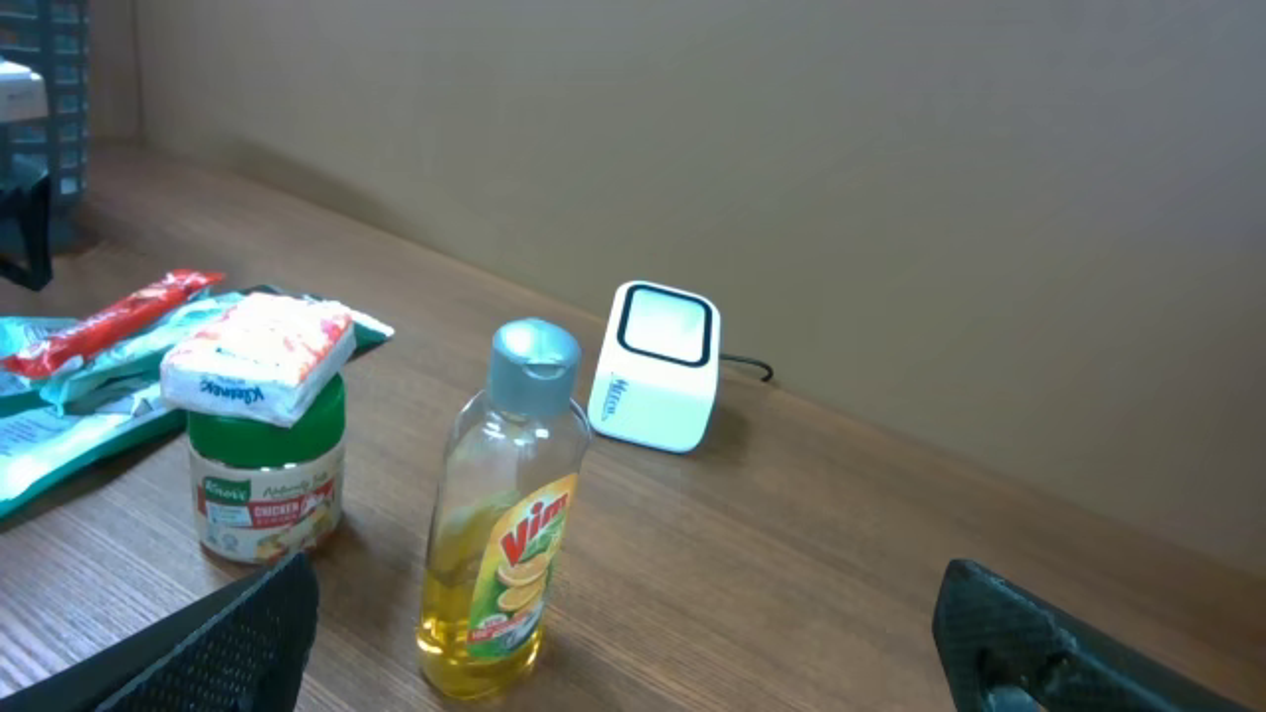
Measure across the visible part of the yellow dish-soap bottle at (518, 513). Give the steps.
Physical size ≈ 4.9 cm
Endpoints: (437, 493), (564, 525)
Apparent size = √((564 − 437)² + (525 − 493)²) = 131 px
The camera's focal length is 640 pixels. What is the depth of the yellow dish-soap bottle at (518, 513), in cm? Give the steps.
Distance = focal length × physical size / apparent size = 640 × 4.9 / 131 = 23.9 cm
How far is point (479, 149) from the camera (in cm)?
69.1
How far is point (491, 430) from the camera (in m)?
0.227
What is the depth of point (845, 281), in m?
0.581
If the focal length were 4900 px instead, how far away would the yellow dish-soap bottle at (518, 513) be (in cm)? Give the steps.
Distance = focal length × physical size / apparent size = 4900 × 4.9 / 131 = 183.3 cm
